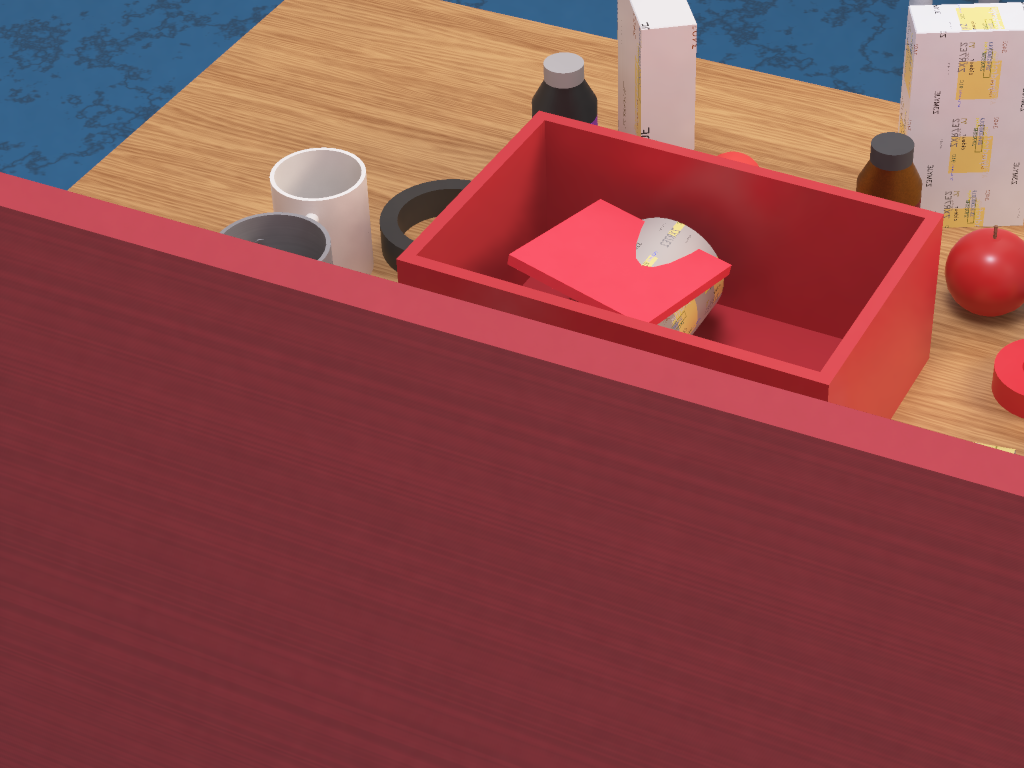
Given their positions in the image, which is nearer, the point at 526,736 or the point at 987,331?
the point at 526,736

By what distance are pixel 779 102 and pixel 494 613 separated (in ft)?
3.314

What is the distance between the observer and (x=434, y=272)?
1497 millimetres

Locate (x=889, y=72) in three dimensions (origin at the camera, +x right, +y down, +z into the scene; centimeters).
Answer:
(52.3, -43.2, 322.2)

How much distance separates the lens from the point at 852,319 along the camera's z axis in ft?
5.258

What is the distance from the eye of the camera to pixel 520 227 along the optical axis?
5.402ft

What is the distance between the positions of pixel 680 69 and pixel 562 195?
122 mm

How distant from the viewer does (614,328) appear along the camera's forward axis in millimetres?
1449

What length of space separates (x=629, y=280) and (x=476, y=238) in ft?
0.383

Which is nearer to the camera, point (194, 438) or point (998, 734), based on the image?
point (998, 734)

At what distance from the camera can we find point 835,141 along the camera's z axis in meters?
1.820

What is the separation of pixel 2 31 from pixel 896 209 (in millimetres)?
2142

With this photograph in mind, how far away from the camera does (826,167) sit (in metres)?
1.791

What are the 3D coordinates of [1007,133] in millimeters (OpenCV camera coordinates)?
(356, -180, 1671)

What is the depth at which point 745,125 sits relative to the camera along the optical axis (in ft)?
6.043

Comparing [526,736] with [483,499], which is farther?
[526,736]

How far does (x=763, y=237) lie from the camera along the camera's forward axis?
1599 millimetres
